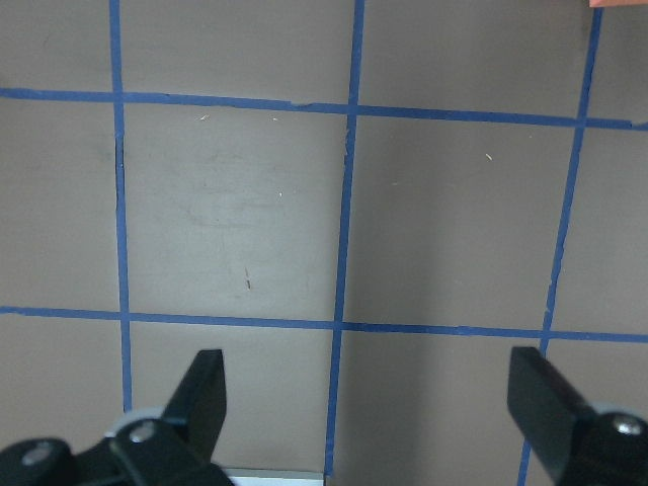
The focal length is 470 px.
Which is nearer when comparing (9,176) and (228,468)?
(9,176)

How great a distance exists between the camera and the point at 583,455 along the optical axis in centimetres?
8.9

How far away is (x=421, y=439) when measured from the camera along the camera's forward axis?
57.2 cm

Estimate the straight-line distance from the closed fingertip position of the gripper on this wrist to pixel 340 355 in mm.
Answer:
399

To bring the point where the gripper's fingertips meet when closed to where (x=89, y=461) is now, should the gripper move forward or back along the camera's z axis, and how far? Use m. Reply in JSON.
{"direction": "back", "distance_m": 0.061}

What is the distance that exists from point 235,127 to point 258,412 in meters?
0.329

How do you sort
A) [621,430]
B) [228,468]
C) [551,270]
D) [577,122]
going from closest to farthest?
[621,430], [577,122], [551,270], [228,468]

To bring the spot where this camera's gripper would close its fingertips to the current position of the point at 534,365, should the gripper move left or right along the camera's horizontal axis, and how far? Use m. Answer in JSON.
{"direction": "right", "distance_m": 0.043}

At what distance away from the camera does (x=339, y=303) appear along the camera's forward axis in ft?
1.749

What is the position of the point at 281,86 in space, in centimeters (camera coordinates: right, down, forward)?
(-5.1, -15.8, 48.2)

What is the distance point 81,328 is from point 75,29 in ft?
1.040

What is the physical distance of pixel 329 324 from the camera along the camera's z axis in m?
0.538

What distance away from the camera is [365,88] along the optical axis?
1.589 ft

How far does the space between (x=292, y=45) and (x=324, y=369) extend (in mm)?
355

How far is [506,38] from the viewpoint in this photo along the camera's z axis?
1.563 feet

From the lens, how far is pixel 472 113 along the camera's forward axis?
49.2 centimetres

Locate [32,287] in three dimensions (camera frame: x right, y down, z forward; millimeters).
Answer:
(-332, 51, 523)

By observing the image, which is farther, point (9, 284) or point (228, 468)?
point (228, 468)

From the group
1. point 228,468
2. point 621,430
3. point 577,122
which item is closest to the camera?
point 621,430

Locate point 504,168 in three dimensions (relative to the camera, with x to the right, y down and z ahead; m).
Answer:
(0.184, -0.078, 0.505)

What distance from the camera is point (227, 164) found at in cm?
49.8

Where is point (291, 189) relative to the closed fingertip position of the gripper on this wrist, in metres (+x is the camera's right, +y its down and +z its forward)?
(-0.055, -0.094, 0.346)

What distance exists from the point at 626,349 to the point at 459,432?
8.61 inches

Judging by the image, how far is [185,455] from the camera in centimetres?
8.9

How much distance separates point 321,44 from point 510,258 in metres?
0.306

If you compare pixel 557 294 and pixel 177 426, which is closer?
pixel 177 426

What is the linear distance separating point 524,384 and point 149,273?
46.7cm
